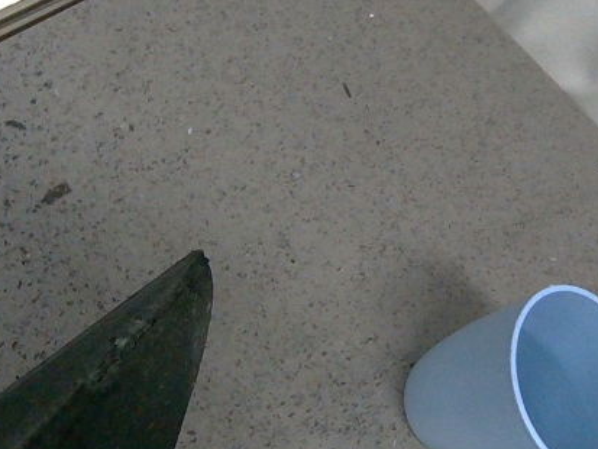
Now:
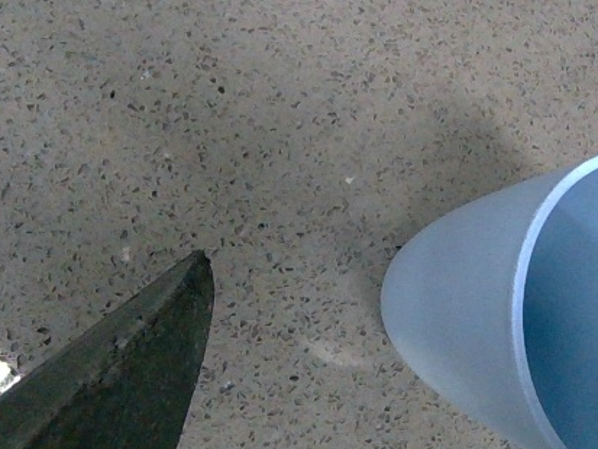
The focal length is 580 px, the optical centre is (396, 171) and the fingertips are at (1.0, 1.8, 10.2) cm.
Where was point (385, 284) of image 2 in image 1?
[407, 391]
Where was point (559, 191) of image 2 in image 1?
[524, 312]
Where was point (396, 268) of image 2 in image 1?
[413, 378]
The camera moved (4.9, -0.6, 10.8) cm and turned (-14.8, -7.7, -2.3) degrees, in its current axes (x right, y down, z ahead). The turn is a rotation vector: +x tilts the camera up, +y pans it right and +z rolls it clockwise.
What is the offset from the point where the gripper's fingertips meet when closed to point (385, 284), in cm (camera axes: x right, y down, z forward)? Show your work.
In image 1: (407, 391)
Lens distortion: small
Without the rotation = (407, 391) rotated by (14.8, 7.7, 2.3) degrees = (477, 235)
Shift in x = 477 - 385 = 92 px
Pixels from centre = 477 - 396 = 81 px
Depth = (focal length × move right - pixels from centre × move ahead) / shift = (580 × 4.9 - 81 × 10.8) / 92 = (2842 - 874.8) / 92 = 1967.2 / 92 = 21.4 cm
Right of the camera = (x - centre x) × depth / focal length = (385 - 396) × 21.4 / 580 = -0.4 cm
Down from the camera = (y - centre y) × depth / focal length = (284 - 171) × 21.4 / 580 = 4.2 cm
Offset = (right, down, depth) - fingertips = (-0.4, 4.2, 21.4) - (1.0, 1.8, 10.2) = (-1.4, 2.4, 11.2) cm
If I closed now, would that point be between the fingertips? no
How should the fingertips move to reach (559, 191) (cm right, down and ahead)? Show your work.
In image 1: (524, 312)
Lens distortion: too large to triangulate
Estimated depth ≈ 12.1 cm
Right of the camera = (x - centre x) × depth / focal length = (559 - 396) × 12.1 / 580 = 3.4 cm
Down from the camera = (y - centre y) × depth / focal length = (191 - 171) × 12.1 / 580 = 0.4 cm
Offset = (right, down, depth) - fingertips = (3.4, 0.4, 12.1) - (1.0, 1.8, 10.2) = (2.4, -1.4, 1.9) cm
If I closed now, would that point be between the fingertips? no
